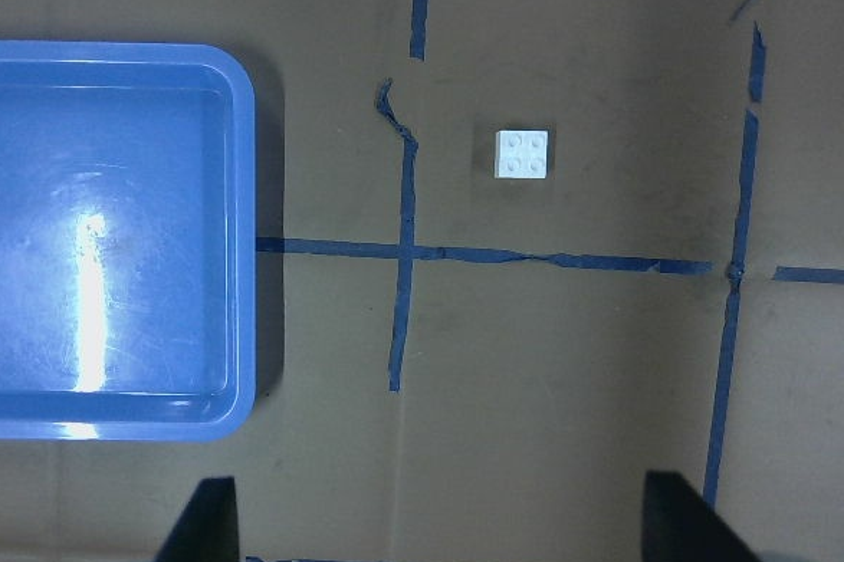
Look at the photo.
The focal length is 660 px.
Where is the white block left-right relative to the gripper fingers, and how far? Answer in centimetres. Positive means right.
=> 7.7
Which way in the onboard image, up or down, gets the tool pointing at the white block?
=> up
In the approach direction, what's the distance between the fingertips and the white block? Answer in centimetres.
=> 29.9
